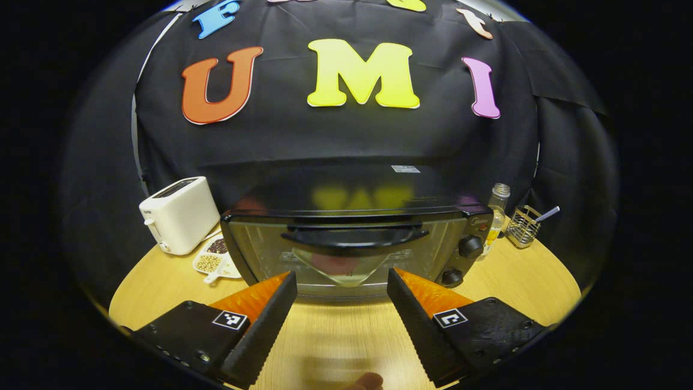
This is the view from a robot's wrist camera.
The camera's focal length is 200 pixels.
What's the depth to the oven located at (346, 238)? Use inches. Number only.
6.7
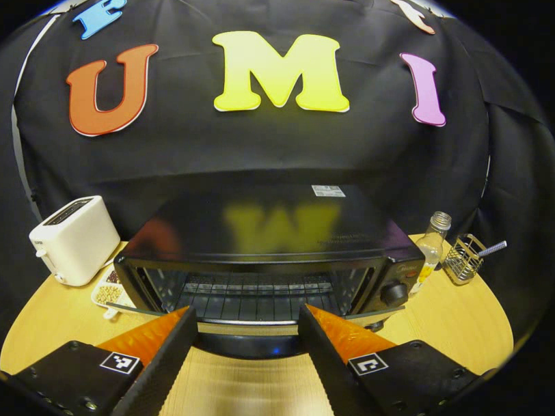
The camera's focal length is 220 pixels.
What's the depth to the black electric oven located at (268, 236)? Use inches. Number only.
8.3
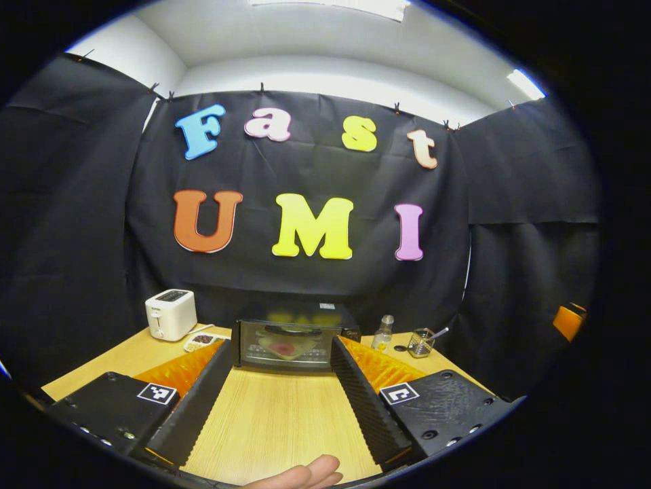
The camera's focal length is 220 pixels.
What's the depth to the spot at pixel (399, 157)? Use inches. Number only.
38.9
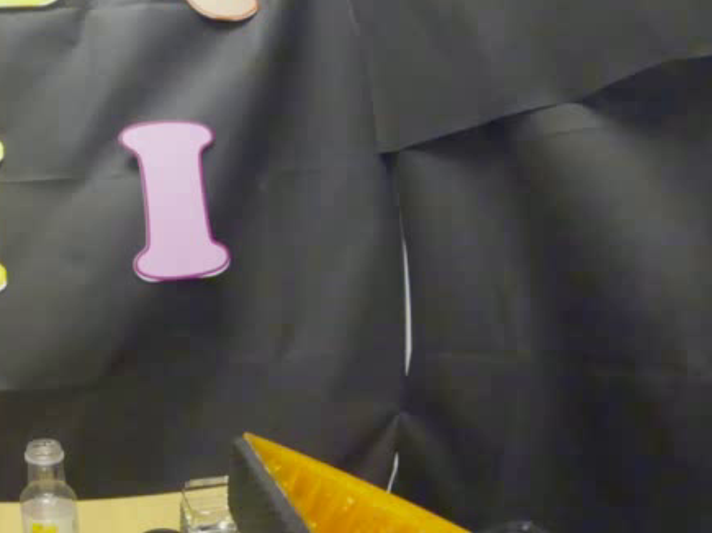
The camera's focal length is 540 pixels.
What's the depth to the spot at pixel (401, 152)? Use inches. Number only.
41.8
